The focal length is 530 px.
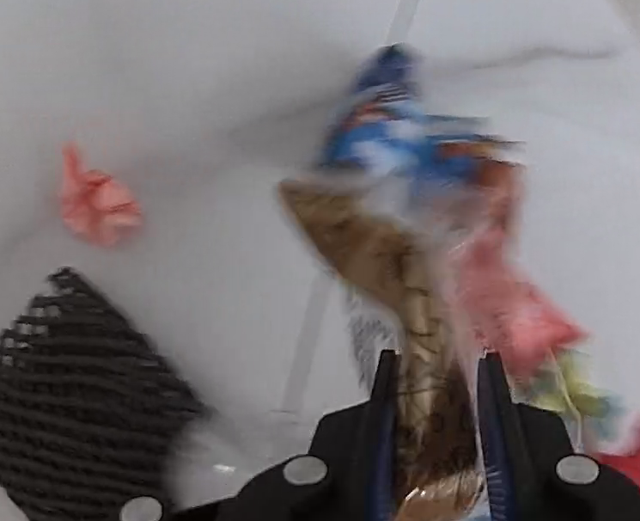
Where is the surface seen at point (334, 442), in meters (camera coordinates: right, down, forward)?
(0.002, 0.031, 0.087)

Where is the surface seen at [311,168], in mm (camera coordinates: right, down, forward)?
(-5, -49, 285)

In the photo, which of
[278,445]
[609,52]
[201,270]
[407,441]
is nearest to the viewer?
[407,441]

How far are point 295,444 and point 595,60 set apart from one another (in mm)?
326

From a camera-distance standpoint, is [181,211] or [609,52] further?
[609,52]

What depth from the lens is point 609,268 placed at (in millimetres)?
274

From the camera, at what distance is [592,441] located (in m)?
0.242

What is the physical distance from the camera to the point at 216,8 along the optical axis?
321mm

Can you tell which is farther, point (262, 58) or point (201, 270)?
point (262, 58)

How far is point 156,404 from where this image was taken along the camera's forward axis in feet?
0.726

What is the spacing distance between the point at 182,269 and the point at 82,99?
13.3 cm

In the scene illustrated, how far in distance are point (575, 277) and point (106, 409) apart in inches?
9.92

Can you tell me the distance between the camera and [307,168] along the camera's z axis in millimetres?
285

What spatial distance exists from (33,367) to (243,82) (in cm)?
19.6

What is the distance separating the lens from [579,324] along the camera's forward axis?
263mm

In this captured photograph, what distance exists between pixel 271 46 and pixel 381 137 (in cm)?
11.7

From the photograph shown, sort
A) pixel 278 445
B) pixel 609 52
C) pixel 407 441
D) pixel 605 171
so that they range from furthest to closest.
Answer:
pixel 609 52 → pixel 605 171 → pixel 278 445 → pixel 407 441

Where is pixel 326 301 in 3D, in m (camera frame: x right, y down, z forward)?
(0.003, 0.020, 0.263)

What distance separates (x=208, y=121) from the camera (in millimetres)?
292

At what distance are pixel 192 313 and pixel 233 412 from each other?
52 millimetres

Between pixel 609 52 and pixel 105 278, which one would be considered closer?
pixel 105 278

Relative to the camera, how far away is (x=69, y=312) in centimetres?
23.1

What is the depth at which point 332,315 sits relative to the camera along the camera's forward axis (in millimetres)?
260
